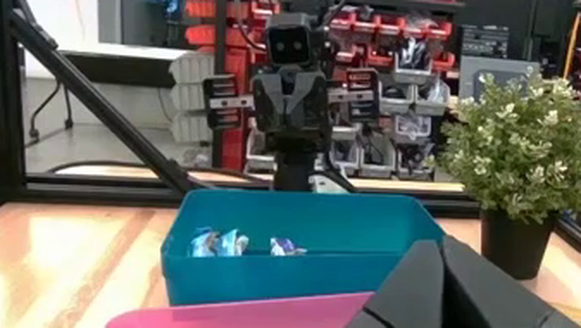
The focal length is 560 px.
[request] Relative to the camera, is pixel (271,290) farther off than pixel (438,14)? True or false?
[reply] false
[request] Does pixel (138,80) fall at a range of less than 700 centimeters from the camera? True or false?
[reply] true
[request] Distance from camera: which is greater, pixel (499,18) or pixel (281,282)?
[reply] pixel (499,18)
